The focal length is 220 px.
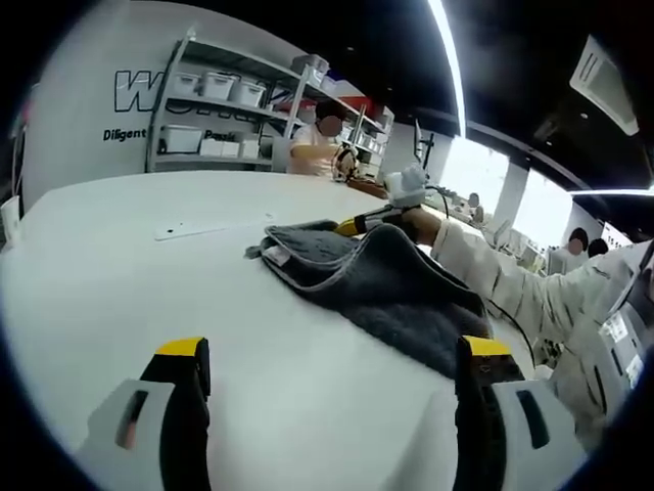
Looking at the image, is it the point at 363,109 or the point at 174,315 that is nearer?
the point at 174,315

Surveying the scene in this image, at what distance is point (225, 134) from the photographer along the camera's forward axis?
225.0 cm

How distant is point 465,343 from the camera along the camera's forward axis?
8.9 centimetres

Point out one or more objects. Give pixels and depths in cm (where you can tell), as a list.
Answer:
- person (317, 148): 125.7 cm
- white table (123, 276)
- shelf rack (222, 103): 149.2 cm
- flat pale strip (209, 227): 33.8 cm
- dark grey towel (393, 297): 24.8 cm

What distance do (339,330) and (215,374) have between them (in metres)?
0.130

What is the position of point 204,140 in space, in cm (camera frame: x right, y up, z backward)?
(-126.1, 105.3, -170.6)

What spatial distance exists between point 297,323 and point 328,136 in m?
1.455

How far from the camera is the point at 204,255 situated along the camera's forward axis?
262 millimetres

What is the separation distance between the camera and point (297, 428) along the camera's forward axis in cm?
10.6

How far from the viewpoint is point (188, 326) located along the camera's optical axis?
0.154 metres

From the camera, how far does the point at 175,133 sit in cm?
144.0

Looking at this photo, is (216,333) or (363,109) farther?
(363,109)

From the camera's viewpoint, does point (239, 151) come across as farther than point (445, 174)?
No

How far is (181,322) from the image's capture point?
154 mm

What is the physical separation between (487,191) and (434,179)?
1.511m

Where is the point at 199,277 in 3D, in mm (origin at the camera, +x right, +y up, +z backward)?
(-154, -38, -218)

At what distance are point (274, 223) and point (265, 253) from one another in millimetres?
157

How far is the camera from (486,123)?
3352mm
